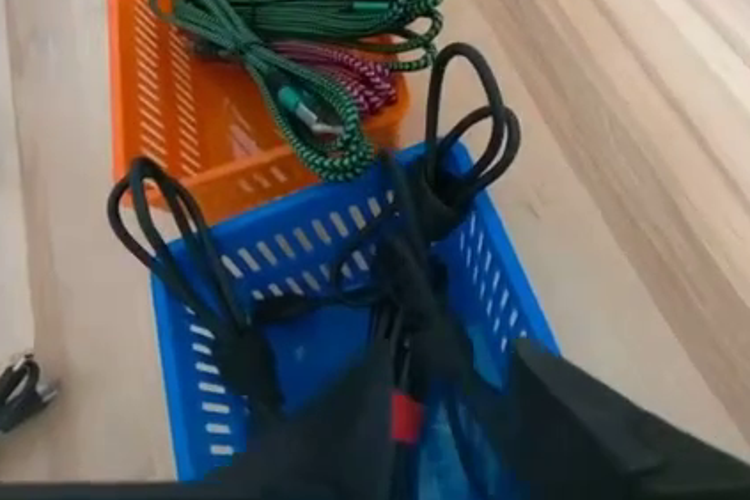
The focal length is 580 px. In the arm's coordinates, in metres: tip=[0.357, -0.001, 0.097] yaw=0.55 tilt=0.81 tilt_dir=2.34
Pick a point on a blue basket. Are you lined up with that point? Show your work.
Blue basket: pixel (279, 242)
Going straight down, the gripper lands at: (490, 428)
Offset right in the image ≈ -0.069 m
Offset up in the image ≈ 0.062 m
Image right, in the arm's axes = (cos(yaw), sin(yaw)) = (cos(0.55), sin(0.55)) = (0.853, 0.523)
Image up, in the arm's axes = (-sin(yaw), cos(yaw)) = (-0.523, 0.853)
Move = offset right · image right + offset up · image up = -0.069 · (0.853, 0.523) + 0.062 · (-0.523, 0.853) = (-0.091, 0.017) m
New position = tip + move = (0.357, -0.001) + (-0.091, 0.017) = (0.266, 0.016) m
Length of the move = √((-0.091)² + 0.017²) = 0.093 m
Lined up (within 0.02 m)? 0.093 ≥ 0.02, so no
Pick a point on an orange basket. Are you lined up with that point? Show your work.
Orange basket: pixel (192, 119)
Going straight down, the gripper lands at: (490, 428)
Offset right in the image ≈ -0.131 m
Offset up in the image ≈ 0.146 m
Image right, in the arm's axes = (cos(yaw), sin(yaw)) = (cos(0.55), sin(0.55)) = (0.853, 0.523)
Image up, in the arm's axes = (-sin(yaw), cos(yaw)) = (-0.523, 0.853)
Move = offset right · image right + offset up · image up = -0.131 · (0.853, 0.523) + 0.146 · (-0.523, 0.853) = (-0.188, 0.056) m
New position = tip + move = (0.357, -0.001) + (-0.188, 0.056) = (0.169, 0.055) m
Length of the move = √((-0.188)² + 0.056²) = 0.196 m
Lined up (within 0.02 m)? 0.196 ≥ 0.02, so no
